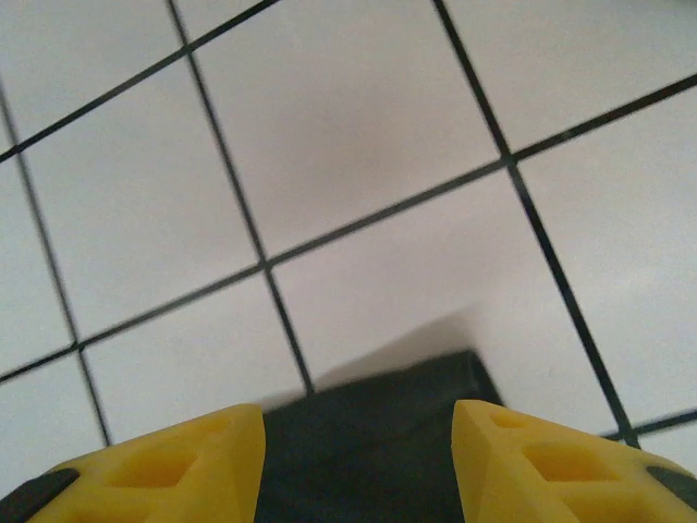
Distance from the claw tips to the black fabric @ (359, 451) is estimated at 7.6 centimeters.
